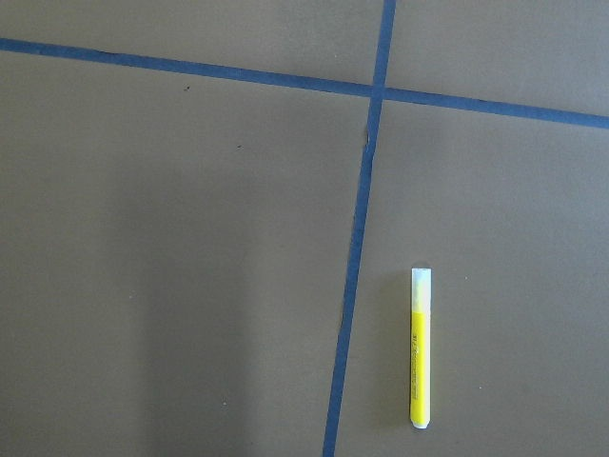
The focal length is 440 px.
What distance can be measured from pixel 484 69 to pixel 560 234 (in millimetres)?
154

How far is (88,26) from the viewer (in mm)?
371

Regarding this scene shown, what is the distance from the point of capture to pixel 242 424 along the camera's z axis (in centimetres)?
37.7

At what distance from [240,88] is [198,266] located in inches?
6.10

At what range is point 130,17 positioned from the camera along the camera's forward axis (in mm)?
371

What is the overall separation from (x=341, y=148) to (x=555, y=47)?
20.0cm

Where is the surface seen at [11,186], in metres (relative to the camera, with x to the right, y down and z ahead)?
(-0.250, -0.035, 0.374)

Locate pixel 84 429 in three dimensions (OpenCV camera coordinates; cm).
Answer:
(-19.0, 17.4, 37.7)

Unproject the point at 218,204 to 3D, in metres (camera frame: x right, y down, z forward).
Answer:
(-0.074, -0.019, 0.373)

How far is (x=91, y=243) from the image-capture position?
374 mm

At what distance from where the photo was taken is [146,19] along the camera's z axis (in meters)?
0.371

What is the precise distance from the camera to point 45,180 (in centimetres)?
37.3

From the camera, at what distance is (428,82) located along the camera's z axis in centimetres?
37.1

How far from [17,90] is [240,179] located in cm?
20.4

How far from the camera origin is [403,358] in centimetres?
37.6

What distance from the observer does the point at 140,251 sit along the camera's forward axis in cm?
37.4

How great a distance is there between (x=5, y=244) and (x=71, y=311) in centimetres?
8.1

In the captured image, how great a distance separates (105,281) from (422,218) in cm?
27.5
